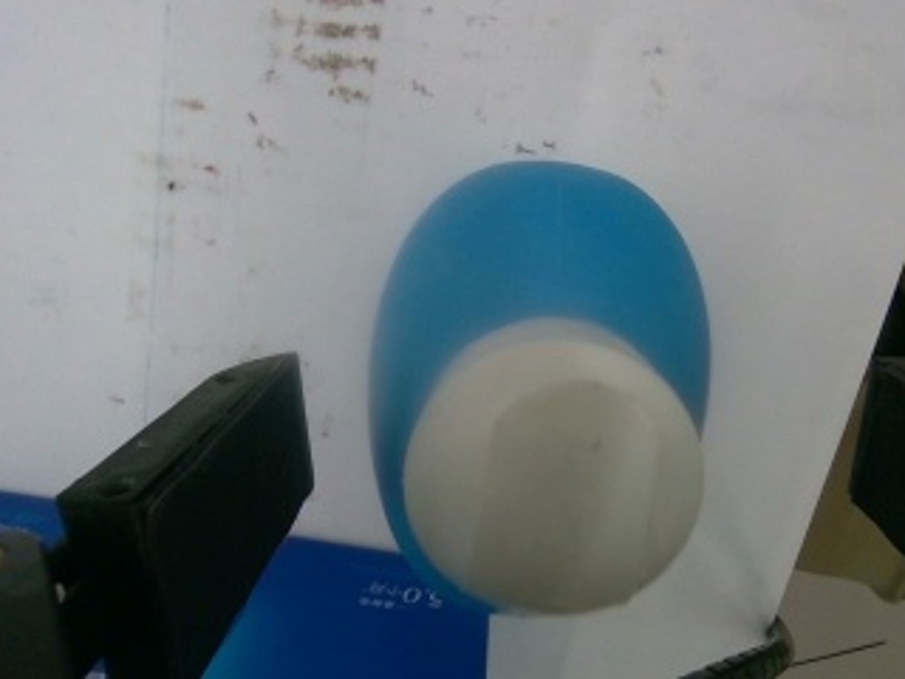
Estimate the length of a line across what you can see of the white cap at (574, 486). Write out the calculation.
Real span ≈ 3.0 cm
Edge pixels: (430, 396), (677, 550)
Span in the image = √((677 − 430)² + (550 − 396)²) = 291 px
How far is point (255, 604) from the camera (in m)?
0.24
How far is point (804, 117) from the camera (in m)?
0.23
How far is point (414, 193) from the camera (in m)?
0.24
